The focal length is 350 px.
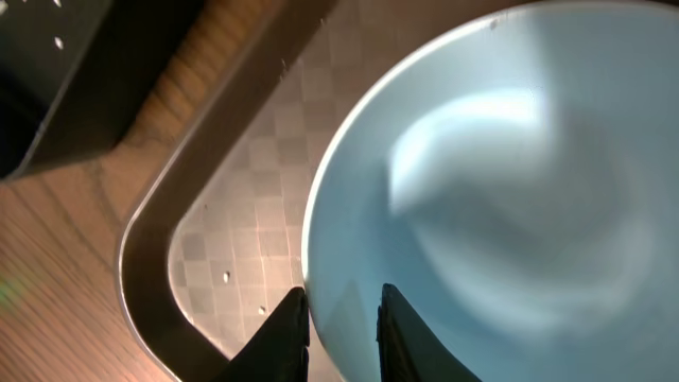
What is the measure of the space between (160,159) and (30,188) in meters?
0.08

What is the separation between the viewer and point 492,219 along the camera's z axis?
0.373 feet

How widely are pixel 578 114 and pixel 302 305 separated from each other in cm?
9.4

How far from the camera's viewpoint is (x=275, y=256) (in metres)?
0.14

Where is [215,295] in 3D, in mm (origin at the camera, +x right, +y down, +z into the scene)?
(-53, 47, 152)

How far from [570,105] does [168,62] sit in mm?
145

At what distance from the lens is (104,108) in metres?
0.13

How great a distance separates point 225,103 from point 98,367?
14.9 centimetres

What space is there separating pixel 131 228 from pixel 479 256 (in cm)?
13.8

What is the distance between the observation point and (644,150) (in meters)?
0.10

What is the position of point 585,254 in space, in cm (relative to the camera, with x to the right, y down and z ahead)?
(8.1, 2.1, 11.1)

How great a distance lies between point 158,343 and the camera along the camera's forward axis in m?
0.15

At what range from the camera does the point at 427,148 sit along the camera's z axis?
0.11 metres

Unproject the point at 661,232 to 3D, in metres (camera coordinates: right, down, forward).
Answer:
(0.096, 0.013, 0.101)

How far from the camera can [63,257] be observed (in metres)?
0.17

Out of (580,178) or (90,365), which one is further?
(90,365)

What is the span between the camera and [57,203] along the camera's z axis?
164 mm

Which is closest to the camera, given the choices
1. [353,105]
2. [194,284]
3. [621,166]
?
[621,166]

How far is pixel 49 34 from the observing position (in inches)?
5.95

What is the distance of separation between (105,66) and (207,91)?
0.117ft

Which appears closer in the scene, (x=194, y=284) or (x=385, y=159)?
(x=385, y=159)

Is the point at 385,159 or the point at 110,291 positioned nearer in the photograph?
the point at 385,159

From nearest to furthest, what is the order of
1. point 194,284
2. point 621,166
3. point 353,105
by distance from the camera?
point 621,166 < point 353,105 < point 194,284
